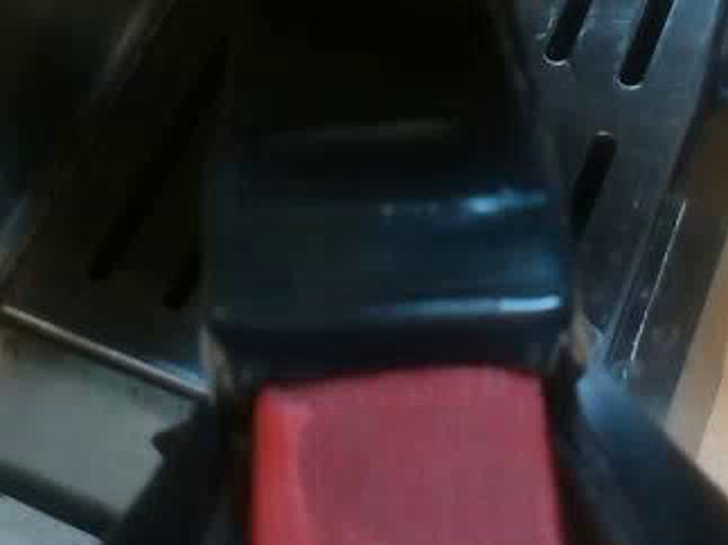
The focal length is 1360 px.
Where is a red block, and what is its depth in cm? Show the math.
Location: (406, 537)
Edge pixels: (253, 516), (560, 516)
Apparent size = 560 - 253 = 307 px
True size ~ 2.2 cm
Distance from the camera = focal length * true size / apparent size = 1360 * 2.2 / 307 = 9.7 cm
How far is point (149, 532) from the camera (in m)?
0.09
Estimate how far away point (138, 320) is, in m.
0.25
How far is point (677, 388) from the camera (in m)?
0.25
